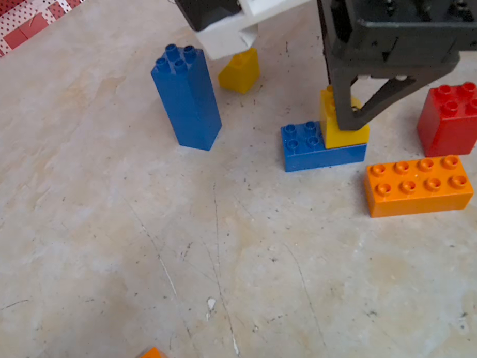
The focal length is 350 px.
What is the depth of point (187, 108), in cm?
28.4
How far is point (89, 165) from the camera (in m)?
0.335
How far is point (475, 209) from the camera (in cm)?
24.3
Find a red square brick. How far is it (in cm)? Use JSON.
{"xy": [453, 119], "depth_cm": 24.2}
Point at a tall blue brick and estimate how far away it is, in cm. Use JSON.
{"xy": [185, 101], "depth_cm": 27.8}
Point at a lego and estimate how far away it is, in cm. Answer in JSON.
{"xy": [303, 151], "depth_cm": 27.2}
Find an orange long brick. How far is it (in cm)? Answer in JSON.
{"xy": [419, 186], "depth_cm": 23.8}
